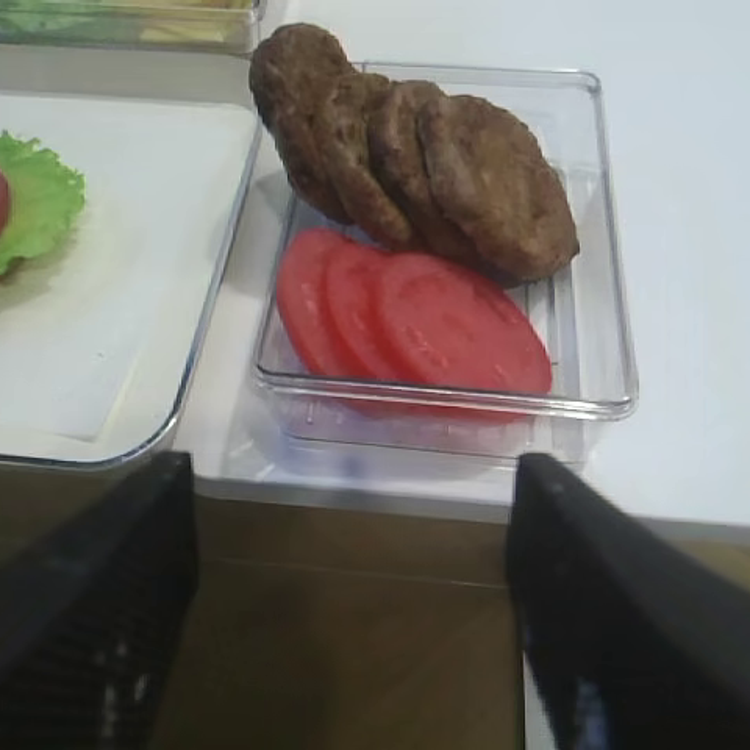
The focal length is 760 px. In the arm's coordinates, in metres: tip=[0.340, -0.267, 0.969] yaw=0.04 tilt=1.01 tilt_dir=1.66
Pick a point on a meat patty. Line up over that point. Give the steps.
Meat patty: at (492, 180)
Where the gripper would land: (391, 708)
Gap right in the image ≈ 0.051 m
Gap up in the image ≈ 0.195 m
Image right, in the arm's axes = (cos(yaw), sin(yaw)) = (cos(0.04), sin(0.04)) = (0.999, 0.040)
Image up, in the arm's axes = (-sin(yaw), cos(yaw)) = (-0.040, 0.999)
Move = gap right * image right + gap up * image up = 0.051 * (0.999, 0.040) + 0.195 * (-0.040, 0.999) = (0.043, 0.197) m
Target = tip + move = (0.340, -0.267) + (0.043, 0.197) = (0.383, -0.070) m
Length of the move = sqrt(0.043^2 + 0.197^2) = 0.202 m
Lined up already (within 0.02 m)? 0.202 >= 0.02, so no
